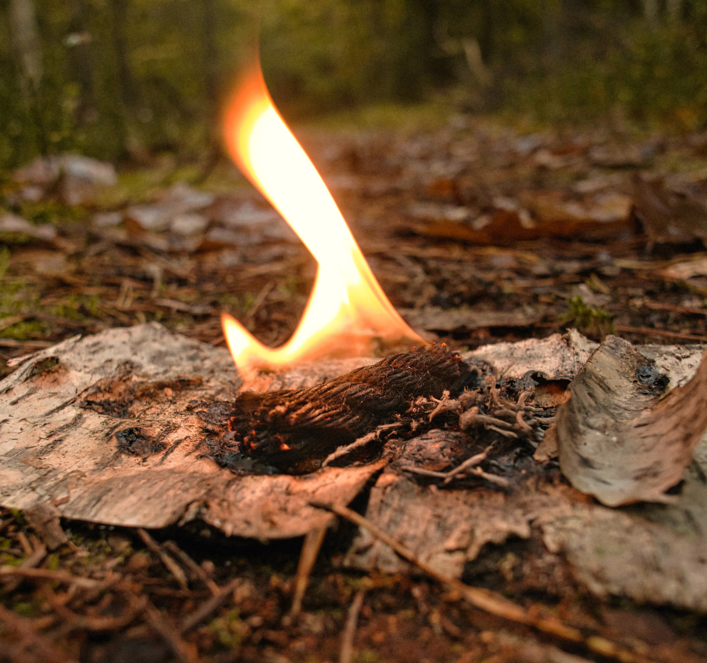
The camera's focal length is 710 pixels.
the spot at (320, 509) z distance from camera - 5.4 in
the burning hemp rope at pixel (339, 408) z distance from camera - 6.1 in
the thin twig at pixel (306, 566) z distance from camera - 5.1 in
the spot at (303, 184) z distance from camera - 7.2 in
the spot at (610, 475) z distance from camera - 5.4 in
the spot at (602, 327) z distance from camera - 8.3 in
